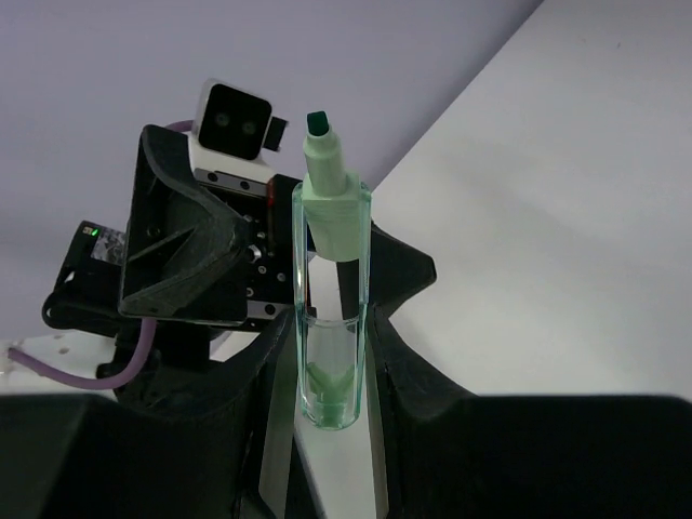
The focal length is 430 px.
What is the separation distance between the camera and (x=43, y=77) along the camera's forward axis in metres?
0.473

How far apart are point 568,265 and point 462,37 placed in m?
0.409

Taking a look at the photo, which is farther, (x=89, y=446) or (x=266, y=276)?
(x=266, y=276)

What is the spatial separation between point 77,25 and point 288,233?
408 mm

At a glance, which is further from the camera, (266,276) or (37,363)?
(37,363)

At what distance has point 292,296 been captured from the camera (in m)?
0.256

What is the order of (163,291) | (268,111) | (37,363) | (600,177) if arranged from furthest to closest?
(600,177)
(37,363)
(268,111)
(163,291)

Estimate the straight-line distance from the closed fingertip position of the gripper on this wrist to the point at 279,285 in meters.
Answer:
0.112

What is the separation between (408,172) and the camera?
610 millimetres

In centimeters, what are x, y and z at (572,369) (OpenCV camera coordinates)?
(17.1, 8.1, 32.4)

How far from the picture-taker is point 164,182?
0.192 m

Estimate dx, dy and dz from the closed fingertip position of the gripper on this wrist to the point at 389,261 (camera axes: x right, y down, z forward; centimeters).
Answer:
(2.6, -2.0, 6.2)

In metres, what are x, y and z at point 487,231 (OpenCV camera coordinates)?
(0.148, -0.033, 0.453)

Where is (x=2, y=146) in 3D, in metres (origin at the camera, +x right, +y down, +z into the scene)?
(-0.401, -0.135, 0.490)

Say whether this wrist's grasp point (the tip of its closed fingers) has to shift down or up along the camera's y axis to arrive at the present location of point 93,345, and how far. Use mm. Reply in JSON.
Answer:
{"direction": "down", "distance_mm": 43}

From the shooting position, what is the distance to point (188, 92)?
53.1 cm

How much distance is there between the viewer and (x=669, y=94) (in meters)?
0.389

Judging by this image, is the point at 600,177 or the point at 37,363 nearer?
the point at 37,363

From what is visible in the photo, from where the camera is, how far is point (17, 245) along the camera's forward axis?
54.5 cm

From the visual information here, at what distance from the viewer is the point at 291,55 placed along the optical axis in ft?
1.806

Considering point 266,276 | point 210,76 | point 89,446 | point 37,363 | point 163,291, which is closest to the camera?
point 89,446

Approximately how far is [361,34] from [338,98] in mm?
87

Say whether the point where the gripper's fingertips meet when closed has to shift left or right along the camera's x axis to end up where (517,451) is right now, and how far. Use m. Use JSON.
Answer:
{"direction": "right", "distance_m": 0.018}

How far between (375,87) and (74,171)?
412mm

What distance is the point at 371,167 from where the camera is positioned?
0.661 m

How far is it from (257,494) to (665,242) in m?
0.366

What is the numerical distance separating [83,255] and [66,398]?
0.264 meters
